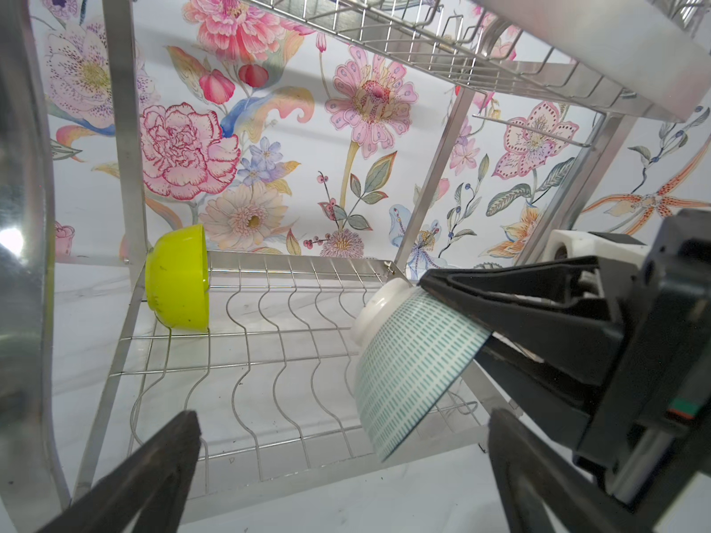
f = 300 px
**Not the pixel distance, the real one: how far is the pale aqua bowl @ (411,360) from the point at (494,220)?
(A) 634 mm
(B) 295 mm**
A

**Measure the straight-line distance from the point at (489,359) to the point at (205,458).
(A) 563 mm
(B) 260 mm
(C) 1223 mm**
B

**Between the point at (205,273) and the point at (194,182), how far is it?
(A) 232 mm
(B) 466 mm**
A

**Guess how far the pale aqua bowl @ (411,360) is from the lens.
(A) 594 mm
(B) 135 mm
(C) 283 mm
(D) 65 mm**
B

